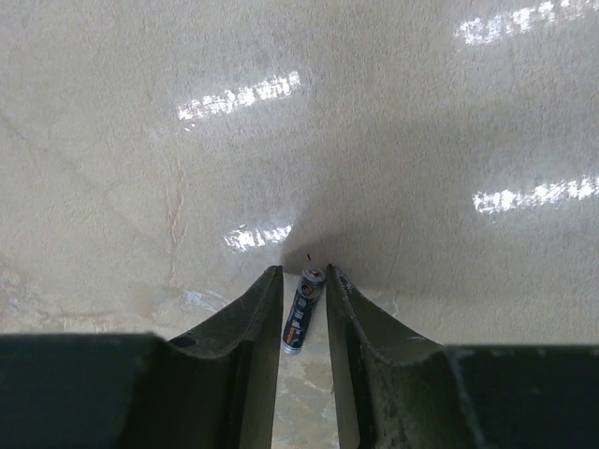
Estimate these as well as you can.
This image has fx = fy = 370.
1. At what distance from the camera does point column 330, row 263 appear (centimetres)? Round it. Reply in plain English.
From where the picture was taken, point column 330, row 263 is about 15 centimetres away.
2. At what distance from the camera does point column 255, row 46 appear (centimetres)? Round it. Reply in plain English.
From where the picture was taken, point column 255, row 46 is about 12 centimetres away.
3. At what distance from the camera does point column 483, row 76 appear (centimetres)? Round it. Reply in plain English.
From where the picture was taken, point column 483, row 76 is about 11 centimetres away.
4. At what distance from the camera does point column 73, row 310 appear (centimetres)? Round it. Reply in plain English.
From where the picture was taken, point column 73, row 310 is about 20 centimetres away.
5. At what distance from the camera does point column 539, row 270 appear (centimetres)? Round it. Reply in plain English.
From where the picture was taken, point column 539, row 270 is about 13 centimetres away.
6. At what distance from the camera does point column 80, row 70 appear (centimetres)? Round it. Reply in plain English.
From where the picture was taken, point column 80, row 70 is about 14 centimetres away.
